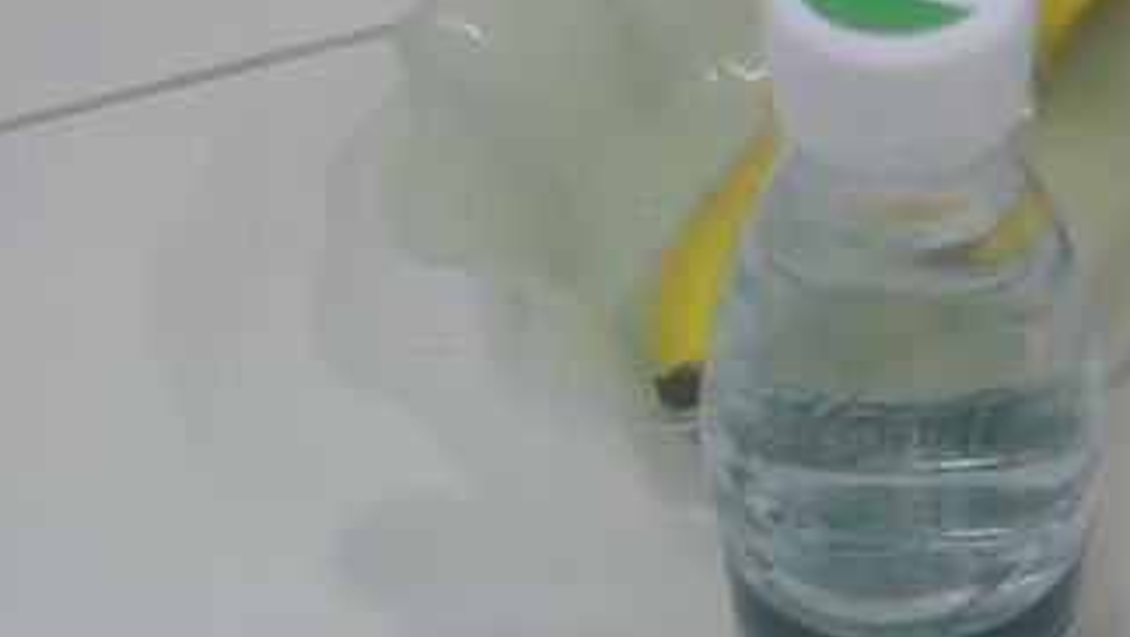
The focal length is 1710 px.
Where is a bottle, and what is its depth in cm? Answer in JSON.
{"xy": [900, 390], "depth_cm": 22.7}
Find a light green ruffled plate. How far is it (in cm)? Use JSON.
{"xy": [582, 57], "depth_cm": 43.5}
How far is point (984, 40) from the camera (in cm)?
19.4
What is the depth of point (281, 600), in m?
0.37
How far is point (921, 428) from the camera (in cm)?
23.1
